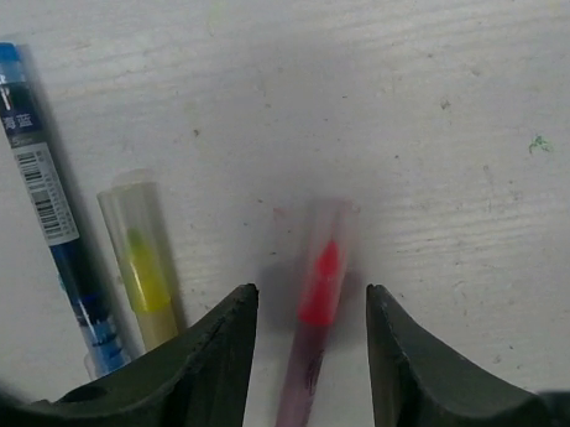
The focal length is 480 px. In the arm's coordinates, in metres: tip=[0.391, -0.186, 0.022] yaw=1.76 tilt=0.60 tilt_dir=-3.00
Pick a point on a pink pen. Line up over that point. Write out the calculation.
Pink pen: pixel (330, 232)
Where the gripper would land: (314, 283)
Offset right in the image ≈ 0.005 m
Offset up in the image ≈ 0.016 m
Image right, in the arm's axes = (cos(yaw), sin(yaw)) = (cos(1.76), sin(1.76)) = (-0.188, 0.982)
Image up, in the arm's axes = (-sin(yaw), cos(yaw)) = (-0.982, -0.188)
Move = offset right × image right + offset up × image up = 0.005 × (-0.188, 0.982) + 0.016 × (-0.982, -0.188) = (-0.017, 0.002) m
Target = tip + move = (0.391, -0.186) + (-0.017, 0.002) = (0.374, -0.184) m
Length of the move = √((-0.017)² + 0.002²) = 0.017 m
Already lined up (within 0.02 m)? 0.017 < 0.02, so yes
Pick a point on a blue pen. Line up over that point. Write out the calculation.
Blue pen: pixel (1, 62)
Where the gripper would land: (314, 283)
Offset right in the image ≈ -0.085 m
Offset up in the image ≈ 0.067 m
Image right, in the arm's axes = (cos(yaw), sin(yaw)) = (cos(1.76), sin(1.76)) = (-0.188, 0.982)
Image up, in the arm's axes = (-sin(yaw), cos(yaw)) = (-0.982, -0.188)
Move = offset right × image right + offset up × image up = -0.085 × (-0.188, 0.982) + 0.067 × (-0.982, -0.188) = (-0.050, -0.096) m
Target = tip + move = (0.391, -0.186) + (-0.050, -0.096) = (0.341, -0.282) m
Length of the move = √((-0.050)² + (-0.096)²) = 0.108 m
Already lined up (within 0.02 m)? 0.108 ≥ 0.02, so no
